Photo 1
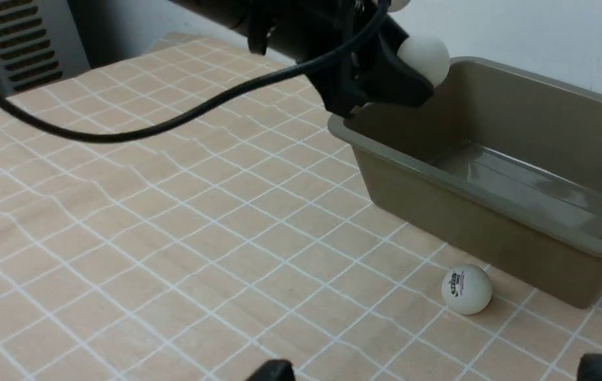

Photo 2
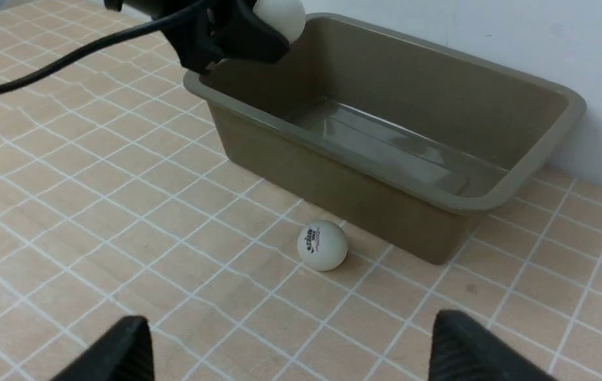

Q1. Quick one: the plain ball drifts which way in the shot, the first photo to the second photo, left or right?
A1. left

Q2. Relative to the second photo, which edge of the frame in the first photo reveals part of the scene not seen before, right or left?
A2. left

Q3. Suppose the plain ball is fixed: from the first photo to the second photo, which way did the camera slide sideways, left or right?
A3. right

